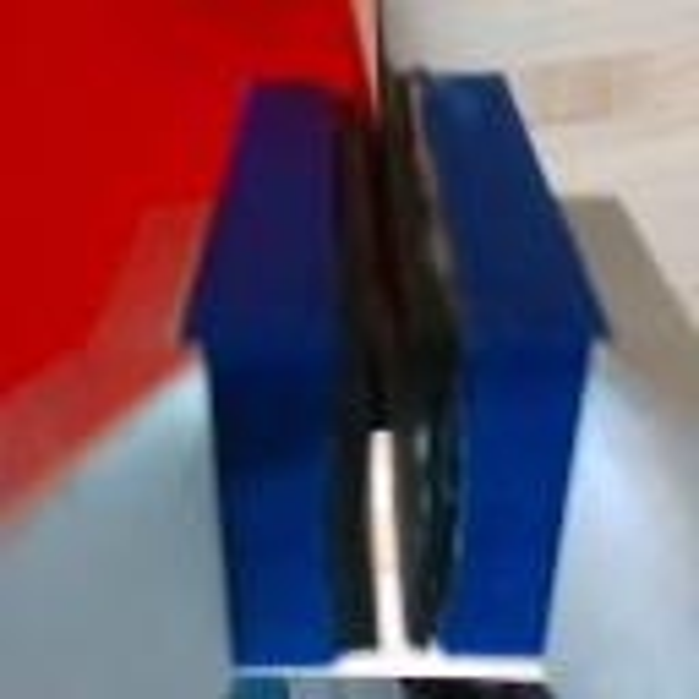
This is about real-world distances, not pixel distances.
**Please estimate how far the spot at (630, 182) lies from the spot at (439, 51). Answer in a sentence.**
The straight-line distance between the spot at (630, 182) and the spot at (439, 51) is 169 millimeters.

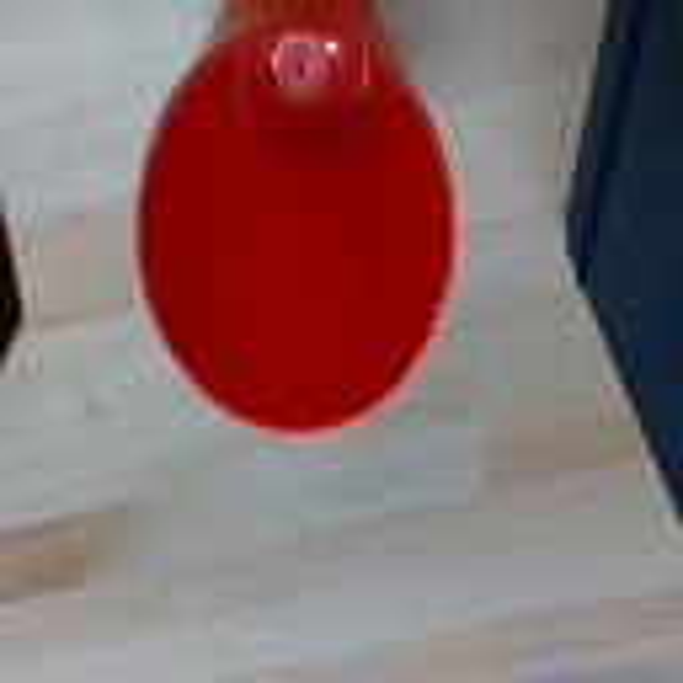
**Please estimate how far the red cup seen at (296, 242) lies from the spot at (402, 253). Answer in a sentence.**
The straight-line distance between the red cup seen at (296, 242) and the spot at (402, 253) is 41 millimeters.

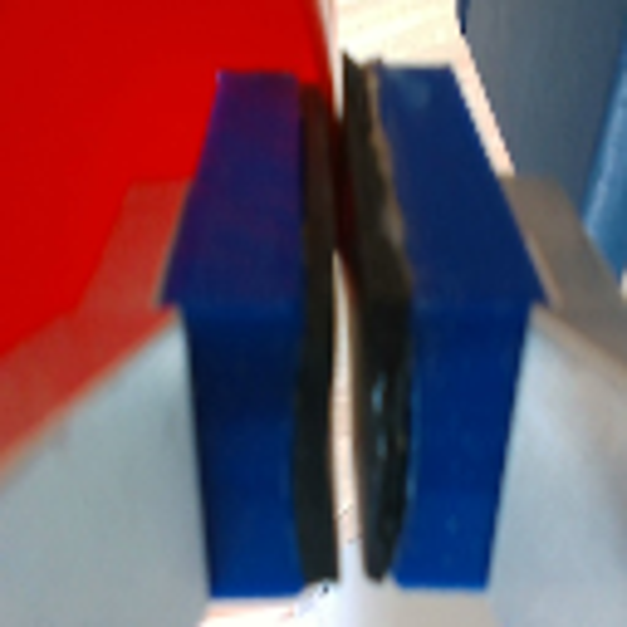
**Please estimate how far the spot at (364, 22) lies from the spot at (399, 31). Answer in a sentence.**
The straight-line distance between the spot at (364, 22) and the spot at (399, 31) is 17 millimeters.

